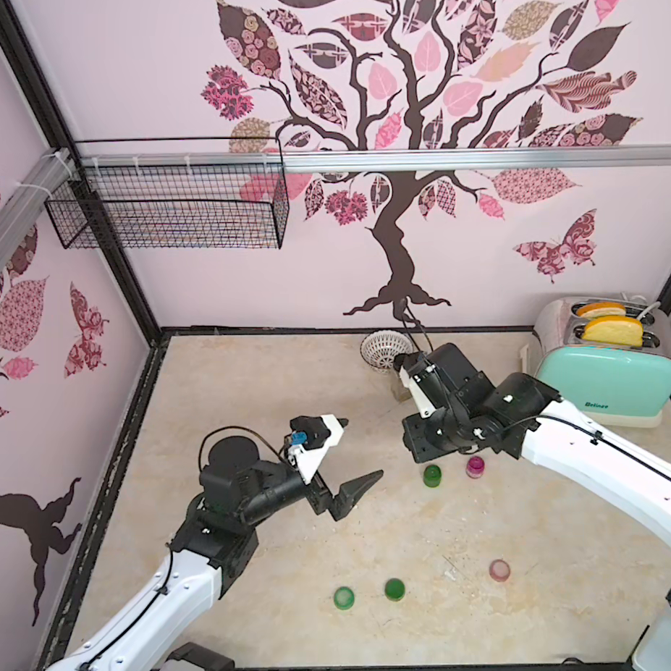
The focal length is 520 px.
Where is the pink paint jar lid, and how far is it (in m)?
(499, 570), 0.877 m
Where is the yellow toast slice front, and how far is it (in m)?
(621, 331), 0.953 m
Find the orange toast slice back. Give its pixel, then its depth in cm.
(595, 309), 98.7 cm
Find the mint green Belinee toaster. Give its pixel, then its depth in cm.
(612, 360), 97.0 cm
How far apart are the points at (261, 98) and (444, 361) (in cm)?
59.1
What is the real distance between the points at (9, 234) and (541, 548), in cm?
96.1
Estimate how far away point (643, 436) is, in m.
1.047
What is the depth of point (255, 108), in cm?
89.0
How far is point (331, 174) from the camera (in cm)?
99.0
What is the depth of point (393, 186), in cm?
101.0
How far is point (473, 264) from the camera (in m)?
1.158
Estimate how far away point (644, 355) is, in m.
0.951
